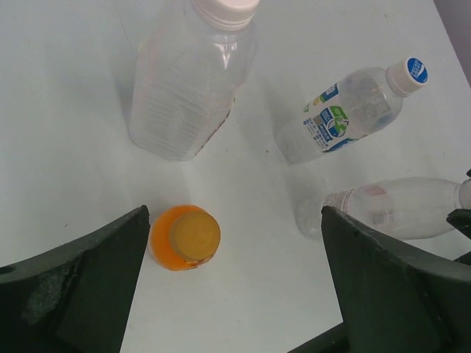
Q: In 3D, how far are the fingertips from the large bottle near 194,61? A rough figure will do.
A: 11cm.
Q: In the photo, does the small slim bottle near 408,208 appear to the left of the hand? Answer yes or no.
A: No.
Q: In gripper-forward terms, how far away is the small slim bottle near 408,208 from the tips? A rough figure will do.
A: 6cm.
